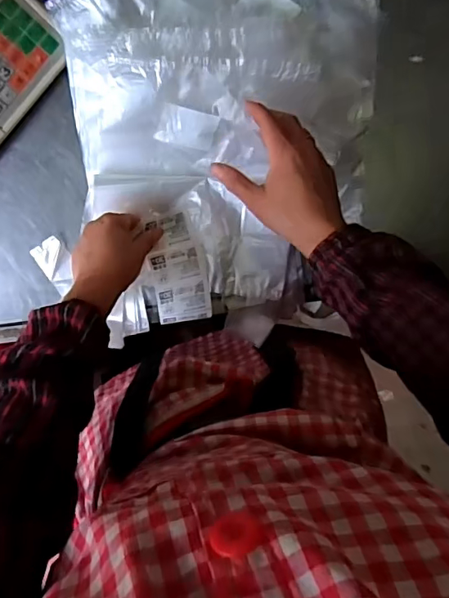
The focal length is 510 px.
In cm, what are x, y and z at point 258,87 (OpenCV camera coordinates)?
(3.3, -21.1, 49.4)

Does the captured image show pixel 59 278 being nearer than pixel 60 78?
No

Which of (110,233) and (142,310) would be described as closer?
(110,233)

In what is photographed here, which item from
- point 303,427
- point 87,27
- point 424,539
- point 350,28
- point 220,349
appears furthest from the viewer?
point 220,349

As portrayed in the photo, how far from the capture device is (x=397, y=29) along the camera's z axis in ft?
1.810

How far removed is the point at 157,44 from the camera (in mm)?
463

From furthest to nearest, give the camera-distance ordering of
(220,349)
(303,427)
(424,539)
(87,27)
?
(220,349) → (87,27) → (303,427) → (424,539)

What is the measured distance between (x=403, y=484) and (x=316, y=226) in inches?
8.30

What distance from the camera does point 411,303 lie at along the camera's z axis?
0.404 meters

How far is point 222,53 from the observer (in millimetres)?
469

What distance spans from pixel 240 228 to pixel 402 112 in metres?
0.225

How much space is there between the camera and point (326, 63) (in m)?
0.534

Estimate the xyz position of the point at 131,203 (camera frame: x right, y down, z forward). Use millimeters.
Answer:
(-101, -104, 536)

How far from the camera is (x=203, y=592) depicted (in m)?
0.237

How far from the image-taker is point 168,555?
0.250m

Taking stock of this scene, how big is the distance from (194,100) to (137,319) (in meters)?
0.244

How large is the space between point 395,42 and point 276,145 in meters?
0.235

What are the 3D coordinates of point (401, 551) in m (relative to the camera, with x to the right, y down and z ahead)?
(0.077, 0.110, 0.246)

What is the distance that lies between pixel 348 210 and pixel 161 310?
23.5 centimetres

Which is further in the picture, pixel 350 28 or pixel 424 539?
pixel 350 28

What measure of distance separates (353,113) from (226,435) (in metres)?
0.373

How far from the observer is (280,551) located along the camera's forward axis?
0.240 meters

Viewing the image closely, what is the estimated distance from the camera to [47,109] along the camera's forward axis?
20.24 inches
